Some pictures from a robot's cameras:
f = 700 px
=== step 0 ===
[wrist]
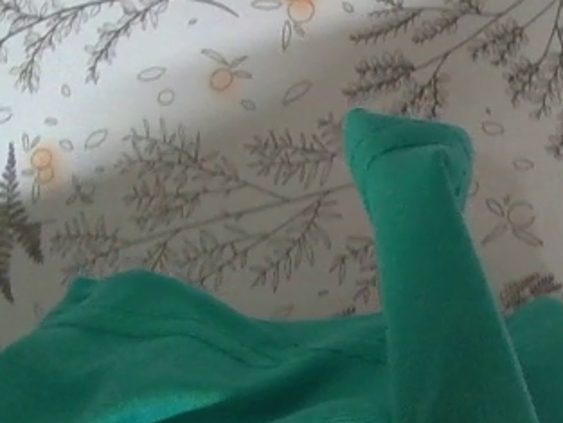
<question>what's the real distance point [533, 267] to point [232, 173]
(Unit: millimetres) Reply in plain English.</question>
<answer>108 mm</answer>
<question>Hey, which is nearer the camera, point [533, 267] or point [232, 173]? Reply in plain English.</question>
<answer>Point [533, 267], it seems.</answer>
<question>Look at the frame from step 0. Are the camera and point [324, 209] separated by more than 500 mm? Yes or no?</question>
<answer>No</answer>
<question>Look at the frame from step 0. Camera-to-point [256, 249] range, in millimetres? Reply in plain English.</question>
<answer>Depth: 245 mm.</answer>
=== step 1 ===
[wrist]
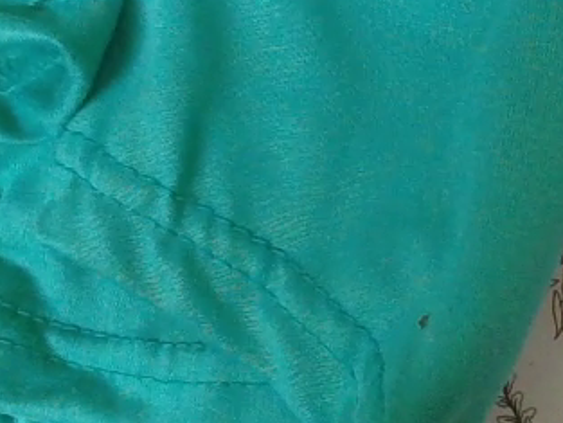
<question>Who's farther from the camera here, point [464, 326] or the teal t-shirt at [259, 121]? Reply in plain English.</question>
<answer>The teal t-shirt at [259, 121] is the more distant one.</answer>
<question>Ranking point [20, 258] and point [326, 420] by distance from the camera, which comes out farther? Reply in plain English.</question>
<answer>Probably point [20, 258].</answer>
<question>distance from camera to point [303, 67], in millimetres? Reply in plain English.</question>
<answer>Approximately 121 mm.</answer>
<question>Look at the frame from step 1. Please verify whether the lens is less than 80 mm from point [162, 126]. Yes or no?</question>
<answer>No</answer>
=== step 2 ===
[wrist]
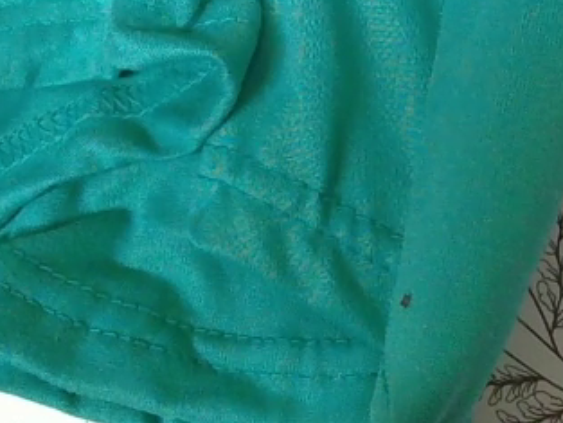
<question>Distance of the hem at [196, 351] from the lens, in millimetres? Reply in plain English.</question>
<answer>Roughly 139 mm.</answer>
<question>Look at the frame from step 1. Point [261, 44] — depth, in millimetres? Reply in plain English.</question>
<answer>123 mm.</answer>
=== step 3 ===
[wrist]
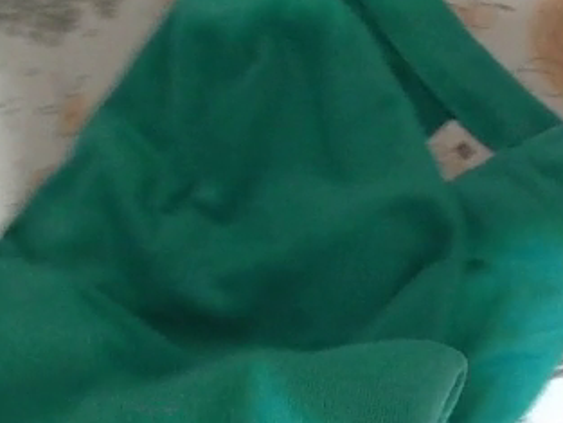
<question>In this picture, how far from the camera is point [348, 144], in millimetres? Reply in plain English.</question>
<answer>Maybe 216 mm.</answer>
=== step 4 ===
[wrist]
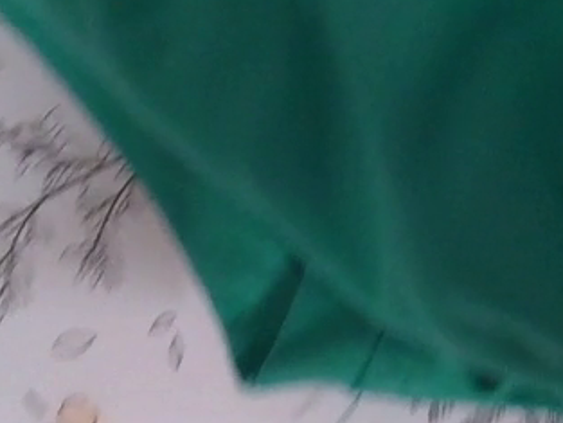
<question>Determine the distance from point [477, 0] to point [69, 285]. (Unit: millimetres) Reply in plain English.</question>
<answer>Estimated: 86 mm.</answer>
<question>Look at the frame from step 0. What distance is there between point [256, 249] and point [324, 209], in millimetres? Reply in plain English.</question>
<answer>Straight line: 28 mm.</answer>
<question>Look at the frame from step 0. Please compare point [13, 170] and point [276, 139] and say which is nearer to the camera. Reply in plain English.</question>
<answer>Point [276, 139].</answer>
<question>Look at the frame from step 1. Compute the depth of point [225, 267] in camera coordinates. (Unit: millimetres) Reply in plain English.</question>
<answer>It's roughly 124 mm from the lens.</answer>
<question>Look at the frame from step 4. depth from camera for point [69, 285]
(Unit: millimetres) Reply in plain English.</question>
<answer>I'd say 131 mm.</answer>
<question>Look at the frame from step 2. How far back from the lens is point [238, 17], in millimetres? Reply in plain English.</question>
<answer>Its depth is about 136 mm.</answer>
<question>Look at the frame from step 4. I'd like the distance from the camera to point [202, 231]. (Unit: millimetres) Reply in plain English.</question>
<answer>Estimated at 119 mm.</answer>
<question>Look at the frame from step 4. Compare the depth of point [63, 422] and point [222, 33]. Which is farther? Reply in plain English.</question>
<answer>The more distant is point [63, 422].</answer>
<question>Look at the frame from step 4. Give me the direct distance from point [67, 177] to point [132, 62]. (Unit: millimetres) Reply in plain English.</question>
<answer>It comes to 40 mm.</answer>
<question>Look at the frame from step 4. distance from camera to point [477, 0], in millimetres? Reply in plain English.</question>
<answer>Estimated at 85 mm.</answer>
